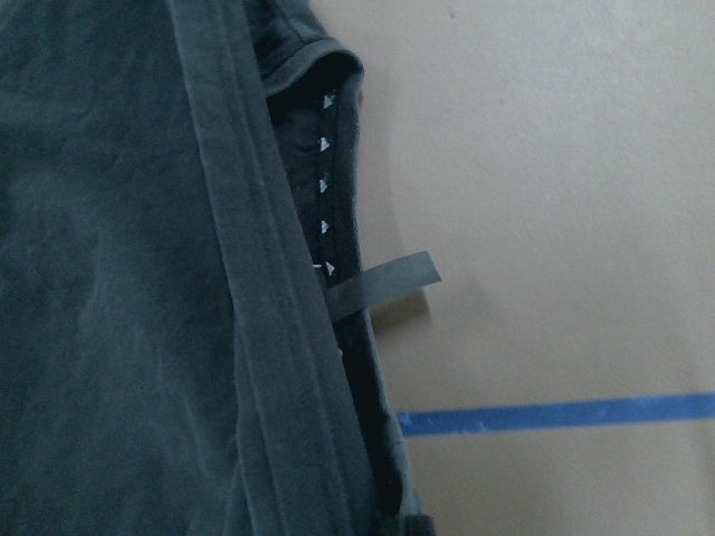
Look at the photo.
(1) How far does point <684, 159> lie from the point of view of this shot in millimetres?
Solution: about 210 millimeters
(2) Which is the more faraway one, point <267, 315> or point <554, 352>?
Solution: point <554, 352>
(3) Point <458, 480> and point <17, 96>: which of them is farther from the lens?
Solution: point <17, 96>
